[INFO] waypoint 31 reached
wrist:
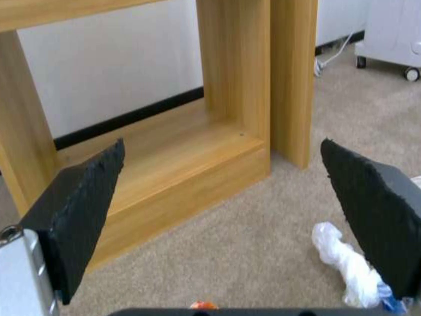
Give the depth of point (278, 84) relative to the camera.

~683 mm.

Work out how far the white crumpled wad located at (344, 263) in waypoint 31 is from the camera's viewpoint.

~425 mm.

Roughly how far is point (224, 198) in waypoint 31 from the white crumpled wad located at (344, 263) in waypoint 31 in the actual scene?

~303 mm.

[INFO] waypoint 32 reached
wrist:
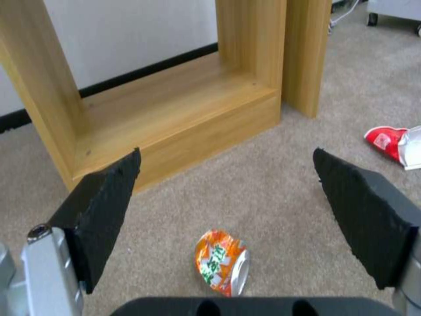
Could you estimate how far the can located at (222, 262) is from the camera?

~362 mm.

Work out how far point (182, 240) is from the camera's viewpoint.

~440 mm.

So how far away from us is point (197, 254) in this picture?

~362 mm.

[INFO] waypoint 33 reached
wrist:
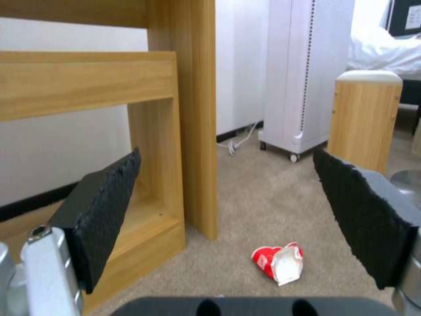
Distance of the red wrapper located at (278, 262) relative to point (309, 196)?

~465 mm.

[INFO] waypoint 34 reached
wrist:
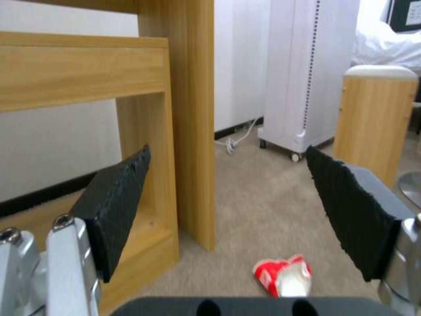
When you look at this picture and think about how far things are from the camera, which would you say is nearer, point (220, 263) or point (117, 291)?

Point (117, 291).

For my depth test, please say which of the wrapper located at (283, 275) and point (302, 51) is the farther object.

Point (302, 51).

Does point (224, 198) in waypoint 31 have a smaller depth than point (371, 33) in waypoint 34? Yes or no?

Yes.

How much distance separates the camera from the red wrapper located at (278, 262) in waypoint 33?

~601 mm.

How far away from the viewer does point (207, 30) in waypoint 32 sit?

~1068 mm.

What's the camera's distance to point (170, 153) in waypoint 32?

~534 mm.

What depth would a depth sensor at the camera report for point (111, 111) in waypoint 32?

~649 mm.

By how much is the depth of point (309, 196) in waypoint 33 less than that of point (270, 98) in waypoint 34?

287 mm.

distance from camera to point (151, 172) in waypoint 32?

~533 mm.

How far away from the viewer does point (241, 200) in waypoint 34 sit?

~905 mm.

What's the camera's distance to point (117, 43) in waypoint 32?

~928 mm.

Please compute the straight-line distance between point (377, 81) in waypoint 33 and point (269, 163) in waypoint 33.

~592 mm.

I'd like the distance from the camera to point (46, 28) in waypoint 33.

~843 mm.

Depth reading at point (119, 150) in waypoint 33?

~1125 mm.

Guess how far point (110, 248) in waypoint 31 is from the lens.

~539 mm.

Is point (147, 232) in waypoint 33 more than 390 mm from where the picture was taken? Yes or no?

Yes.

